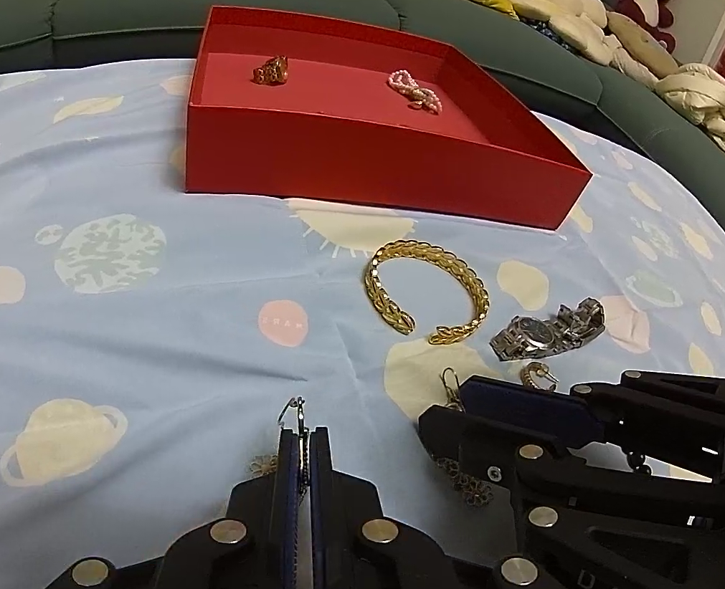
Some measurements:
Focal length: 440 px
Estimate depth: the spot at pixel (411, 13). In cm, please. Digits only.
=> 86.7
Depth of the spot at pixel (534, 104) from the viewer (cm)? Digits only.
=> 104.8
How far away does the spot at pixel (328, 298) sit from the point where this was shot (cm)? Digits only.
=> 18.5
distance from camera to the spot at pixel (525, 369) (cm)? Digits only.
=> 19.2
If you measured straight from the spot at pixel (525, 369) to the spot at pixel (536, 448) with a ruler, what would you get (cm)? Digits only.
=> 8.6
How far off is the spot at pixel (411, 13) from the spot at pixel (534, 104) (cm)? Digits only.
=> 40.6
